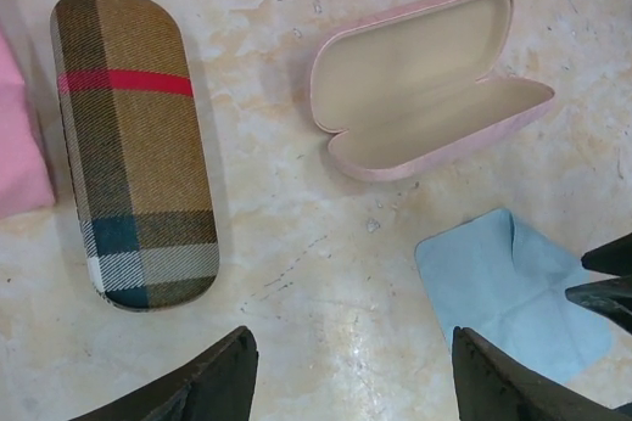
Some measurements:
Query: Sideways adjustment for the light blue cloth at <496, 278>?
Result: Right 3.9 inches.
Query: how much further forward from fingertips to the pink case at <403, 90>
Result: ~8.5 inches.
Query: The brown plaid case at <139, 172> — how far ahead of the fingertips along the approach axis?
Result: ~3.8 inches.
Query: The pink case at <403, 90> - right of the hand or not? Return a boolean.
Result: True
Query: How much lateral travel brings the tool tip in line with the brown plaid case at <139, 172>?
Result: Left 4.0 inches.
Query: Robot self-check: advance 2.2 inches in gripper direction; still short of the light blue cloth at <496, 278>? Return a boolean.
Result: True
